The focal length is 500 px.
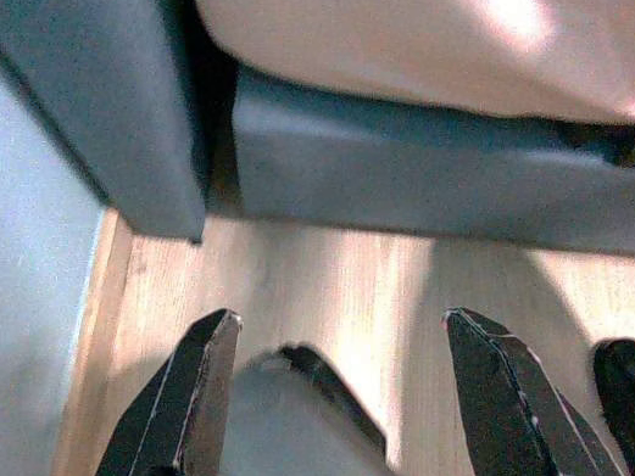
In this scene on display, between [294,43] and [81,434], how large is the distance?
449 mm

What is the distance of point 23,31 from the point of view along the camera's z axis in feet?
0.963

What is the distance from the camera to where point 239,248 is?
62.1 cm

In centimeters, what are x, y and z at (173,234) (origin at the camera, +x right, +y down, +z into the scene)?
(-17.7, -0.5, 60.6)

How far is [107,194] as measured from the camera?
0.522 metres

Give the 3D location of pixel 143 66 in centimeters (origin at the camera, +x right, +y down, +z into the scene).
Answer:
(-11.5, -11.4, 32.6)

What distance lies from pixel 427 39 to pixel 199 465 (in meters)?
0.282

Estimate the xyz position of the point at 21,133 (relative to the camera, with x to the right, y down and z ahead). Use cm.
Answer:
(-22.4, -7.9, 36.8)

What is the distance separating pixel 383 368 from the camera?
1.927 feet

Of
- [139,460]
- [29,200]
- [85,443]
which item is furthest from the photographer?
[85,443]

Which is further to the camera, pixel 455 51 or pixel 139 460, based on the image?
pixel 455 51

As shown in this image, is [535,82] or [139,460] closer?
[139,460]

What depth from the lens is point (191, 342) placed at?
8.9 centimetres

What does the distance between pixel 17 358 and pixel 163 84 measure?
0.257m

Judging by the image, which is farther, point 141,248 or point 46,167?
point 141,248

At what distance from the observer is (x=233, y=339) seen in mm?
106

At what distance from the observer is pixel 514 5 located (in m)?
0.264

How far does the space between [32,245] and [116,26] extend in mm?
212

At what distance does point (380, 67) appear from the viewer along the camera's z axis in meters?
0.331

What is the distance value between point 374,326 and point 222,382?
52.9cm

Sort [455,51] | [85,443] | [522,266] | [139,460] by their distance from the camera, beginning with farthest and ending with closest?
1. [522,266]
2. [85,443]
3. [455,51]
4. [139,460]

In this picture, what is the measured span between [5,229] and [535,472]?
1.302 ft

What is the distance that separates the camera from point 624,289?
0.652m
